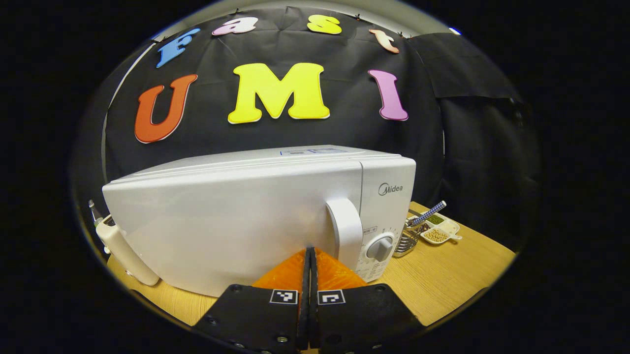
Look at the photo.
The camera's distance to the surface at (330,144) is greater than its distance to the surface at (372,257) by 39.3 centimetres.
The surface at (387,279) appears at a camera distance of 21.2 centimetres.
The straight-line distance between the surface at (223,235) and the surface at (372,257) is 16.9 centimetres.
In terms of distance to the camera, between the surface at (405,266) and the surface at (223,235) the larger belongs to the surface at (405,266).
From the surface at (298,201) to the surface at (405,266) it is 29.7 centimetres.
